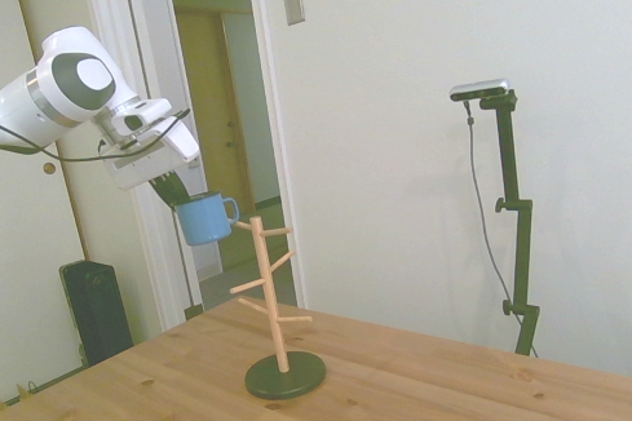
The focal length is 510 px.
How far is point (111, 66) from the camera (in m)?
0.797
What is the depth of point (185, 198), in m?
0.898
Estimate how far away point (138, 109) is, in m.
0.797
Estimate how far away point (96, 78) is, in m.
0.733
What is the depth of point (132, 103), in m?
0.813
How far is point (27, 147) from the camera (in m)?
0.759
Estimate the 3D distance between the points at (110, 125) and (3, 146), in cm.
15.1
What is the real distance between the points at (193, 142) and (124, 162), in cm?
14.5
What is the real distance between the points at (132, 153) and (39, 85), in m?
0.188
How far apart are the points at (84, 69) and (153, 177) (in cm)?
21.3
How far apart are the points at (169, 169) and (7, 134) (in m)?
0.240
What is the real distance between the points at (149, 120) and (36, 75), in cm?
15.7
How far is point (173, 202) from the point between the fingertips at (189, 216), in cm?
3.8
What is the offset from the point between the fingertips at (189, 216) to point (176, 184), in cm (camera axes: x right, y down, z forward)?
-1.4, -5.4, -3.4
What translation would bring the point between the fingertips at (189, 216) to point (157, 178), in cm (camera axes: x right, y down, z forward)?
-4.6, -6.3, -3.8
